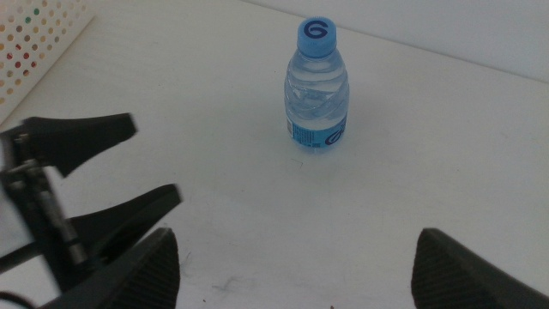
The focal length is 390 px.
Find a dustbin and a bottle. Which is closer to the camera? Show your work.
Dustbin: at (34, 34), depth: about 49.7 cm
Bottle: at (317, 90), depth: about 35.6 cm
Compare the depths: 35.6 < 49.7
Closer to the camera: bottle
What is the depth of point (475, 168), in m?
0.429
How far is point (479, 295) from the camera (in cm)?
8.3
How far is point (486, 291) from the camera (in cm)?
8.1
